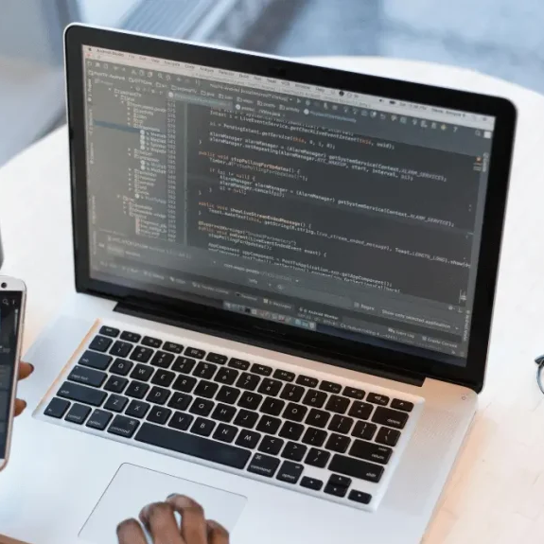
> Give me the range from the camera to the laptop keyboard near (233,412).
The camera is 1.23 m from the laptop keyboard near (233,412).
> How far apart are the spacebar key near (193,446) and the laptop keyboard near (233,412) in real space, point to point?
Estimated: 0.04 m.
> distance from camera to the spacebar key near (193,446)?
Around 1.22 m.
